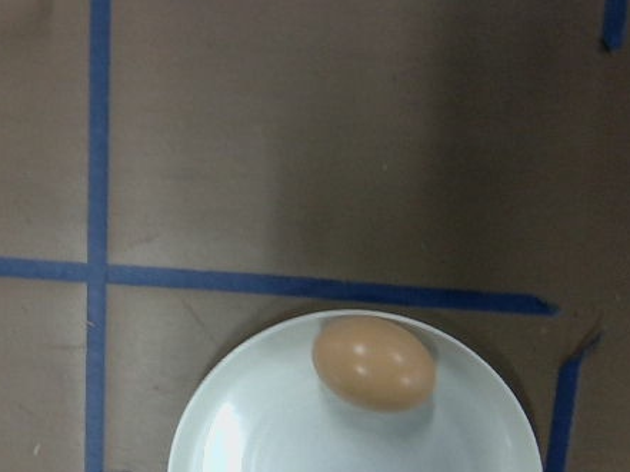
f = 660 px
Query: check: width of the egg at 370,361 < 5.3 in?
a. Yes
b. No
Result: a
